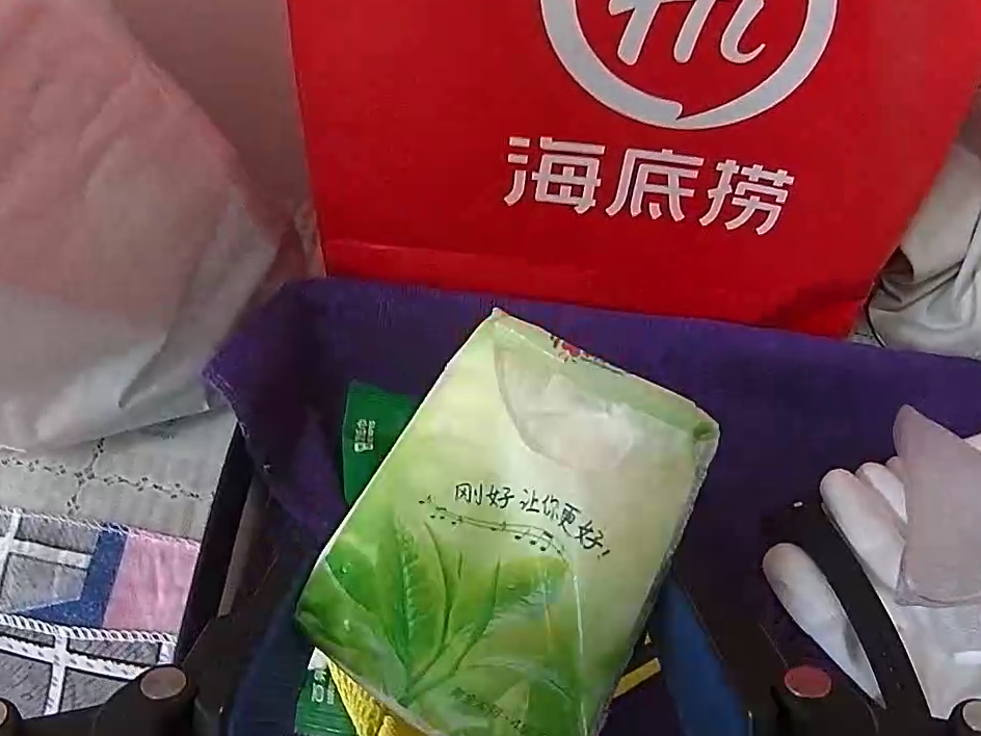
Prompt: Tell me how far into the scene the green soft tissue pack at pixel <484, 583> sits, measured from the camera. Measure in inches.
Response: 3.9

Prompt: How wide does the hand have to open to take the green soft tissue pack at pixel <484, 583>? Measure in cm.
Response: 5.3

